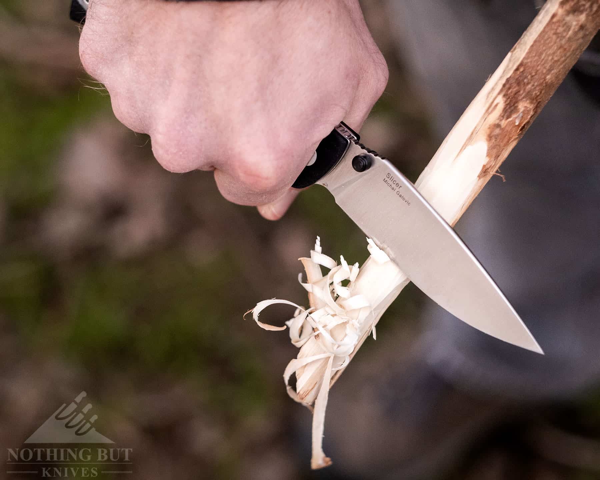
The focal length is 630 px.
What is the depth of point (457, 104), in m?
0.287
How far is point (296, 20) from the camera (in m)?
0.177
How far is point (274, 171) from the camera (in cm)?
18.4
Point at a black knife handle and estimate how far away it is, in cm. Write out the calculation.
Pixel: (327, 155)
Endpoints: (299, 188), (351, 128)
Size in pixels = sqrt((351 - 299)^2 + (188 - 128)^2) = 79 px
Physical size: about 2.6 cm
Distance from the camera = focal length * physical size / size in pixels = 630 * 2.6 / 79 = 20.7 cm
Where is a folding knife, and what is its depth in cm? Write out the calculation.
Pixel: (412, 234)
Endpoints: (320, 143), (542, 351)
Size in pixels = sqrt((542 - 320)^2 + (351 - 143)^2) = 304 px
Physical size: about 9.7 cm
Distance from the camera = focal length * physical size / size in pixels = 630 * 9.7 / 304 = 20.1 cm
